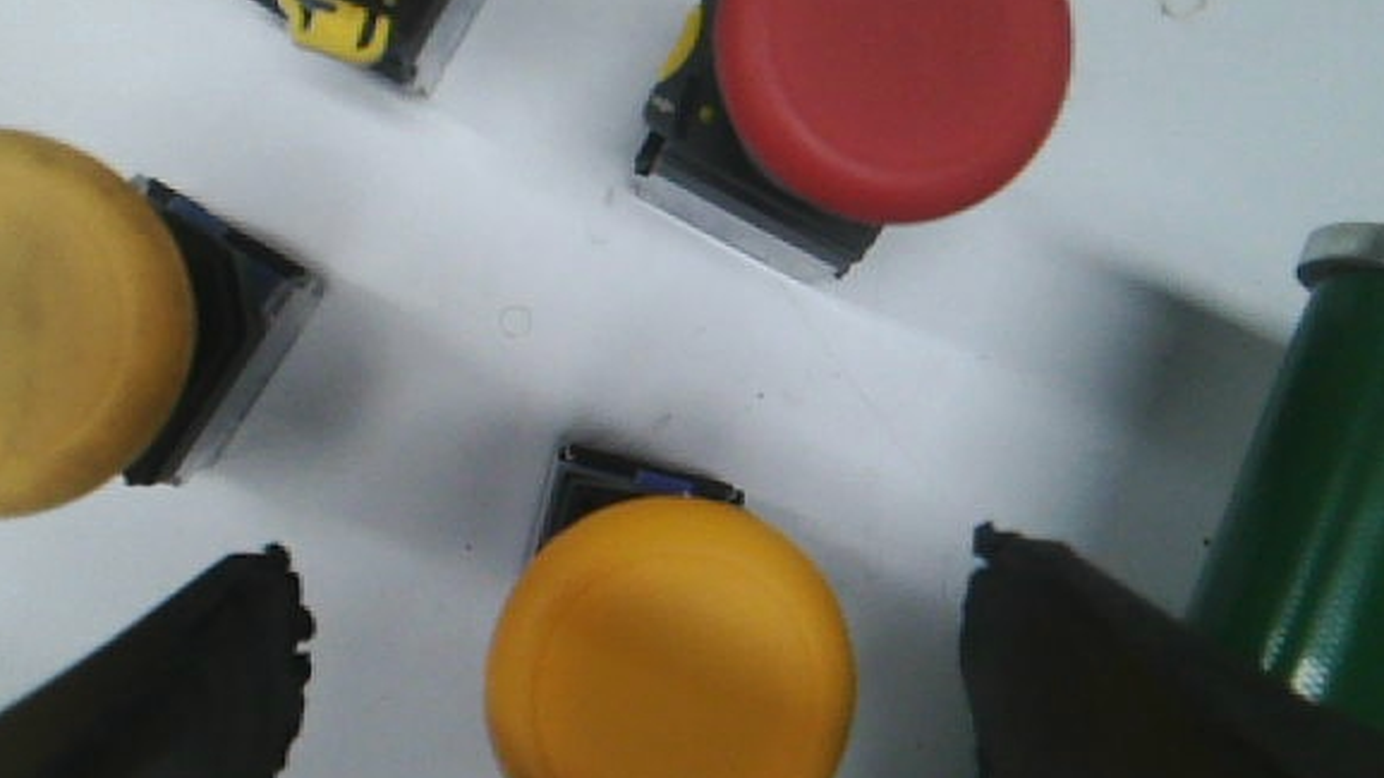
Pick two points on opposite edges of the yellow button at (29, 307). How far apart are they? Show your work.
Real size ~ 3.7 cm
Endpoints: (29, 135), (29, 511)
Size in the image = 511 - 135 = 376 px
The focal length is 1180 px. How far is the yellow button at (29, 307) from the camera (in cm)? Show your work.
Distance = focal length * real size / size in the image = 1180 * 3.7 / 376 = 11.6 cm
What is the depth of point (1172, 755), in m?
0.08
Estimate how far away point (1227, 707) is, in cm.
8.0
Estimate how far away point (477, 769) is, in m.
0.20
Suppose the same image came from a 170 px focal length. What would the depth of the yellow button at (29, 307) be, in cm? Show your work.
Distance = focal length * real size / size in the image = 170 * 3.7 / 376 = 1.7 cm
